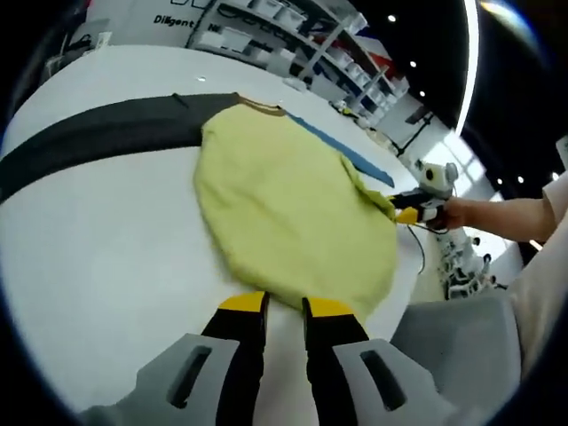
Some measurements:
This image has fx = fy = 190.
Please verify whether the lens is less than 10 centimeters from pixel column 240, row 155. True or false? False.
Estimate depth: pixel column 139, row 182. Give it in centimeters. I'd say 12.0 centimeters.
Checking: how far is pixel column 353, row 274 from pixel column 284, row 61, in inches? That's roughly 98.7 inches.
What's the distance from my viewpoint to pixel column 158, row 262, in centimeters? The camera is 9.7 centimeters from pixel column 158, row 262.
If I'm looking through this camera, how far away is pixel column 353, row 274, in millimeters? The camera is 176 millimeters from pixel column 353, row 274.
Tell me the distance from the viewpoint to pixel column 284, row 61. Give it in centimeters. It's about 177.9 centimeters away.
